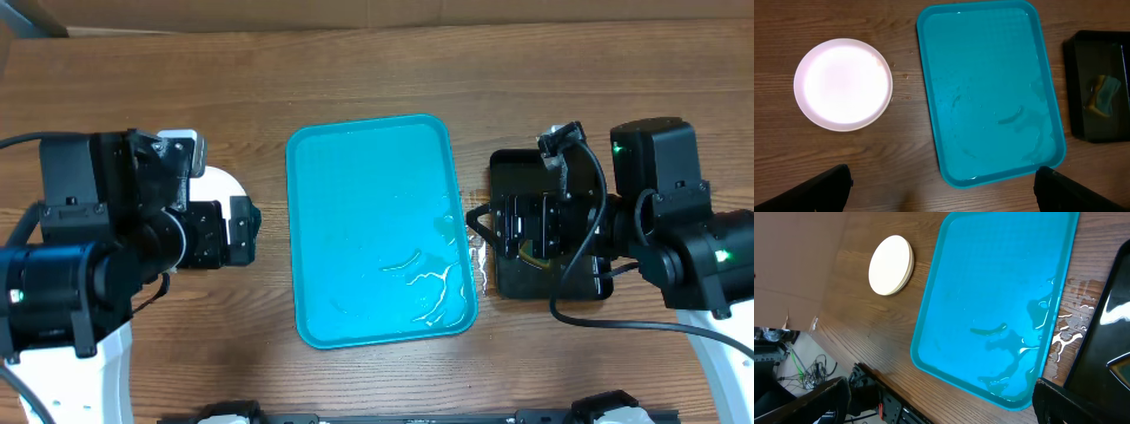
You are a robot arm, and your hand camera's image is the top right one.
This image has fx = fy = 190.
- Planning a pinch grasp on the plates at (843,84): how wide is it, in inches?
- About 7.3 inches across.
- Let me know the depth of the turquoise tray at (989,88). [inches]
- That's 17.7 inches.
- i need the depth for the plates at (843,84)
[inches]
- Estimated at 15.5 inches.
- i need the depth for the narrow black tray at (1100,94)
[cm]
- About 46.8 centimetres from the camera.
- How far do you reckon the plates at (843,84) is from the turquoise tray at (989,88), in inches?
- 12.6 inches or so.
